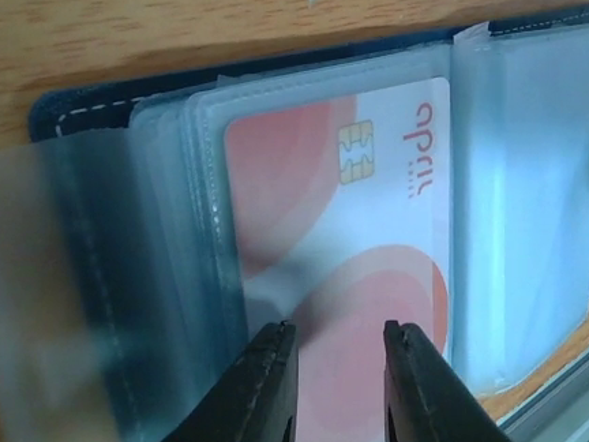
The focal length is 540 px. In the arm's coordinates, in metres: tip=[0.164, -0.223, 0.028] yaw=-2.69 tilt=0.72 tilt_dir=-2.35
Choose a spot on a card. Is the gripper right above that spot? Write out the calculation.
Card: pixel (340, 180)
Going straight down, the gripper lands at: (313, 332)
Offset right in the image ~ 0.006 m
Offset up in the image ~ 0.029 m
Image right, in the arm's axes = (cos(yaw), sin(yaw)) = (cos(-2.69), sin(-2.69)) = (-0.900, -0.436)
Image up, in the arm's axes = (-sin(yaw), cos(yaw)) = (0.436, -0.900)
Move = offset right * image right + offset up * image up = 0.006 * (-0.900, -0.436) + 0.029 * (0.436, -0.900) = (0.007, -0.029) m
Goal = tip + move = (0.164, -0.223) + (0.007, -0.029) = (0.171, -0.252) m
Distance to move = sqrt(0.007**2 + (-0.029)**2) = 0.030 m
Lined up (within 0.02 m)? 0.030 >= 0.02, so no
